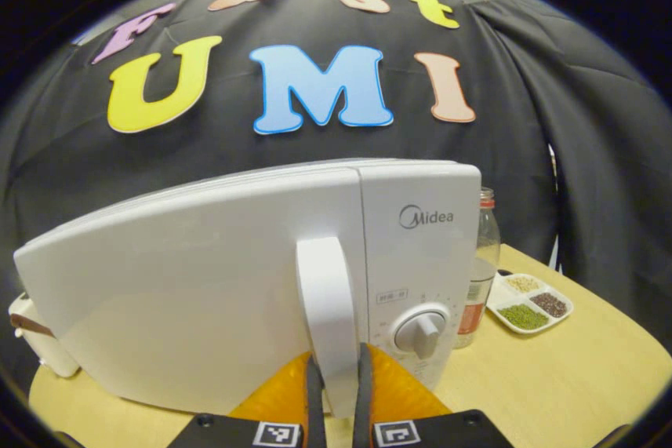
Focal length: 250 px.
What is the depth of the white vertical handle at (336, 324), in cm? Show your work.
Physical size ~ 2.0 cm
Endpoints: (308, 331), (355, 321)
Apparent size = sqrt((355 - 308)**2 + (331 - 321)**2) = 48 px
Depth = focal length * physical size / apparent size = 250 * 2.0 / 48 = 10.4 cm
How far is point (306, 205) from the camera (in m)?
0.112
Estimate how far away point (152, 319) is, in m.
0.119
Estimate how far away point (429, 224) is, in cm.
12.7
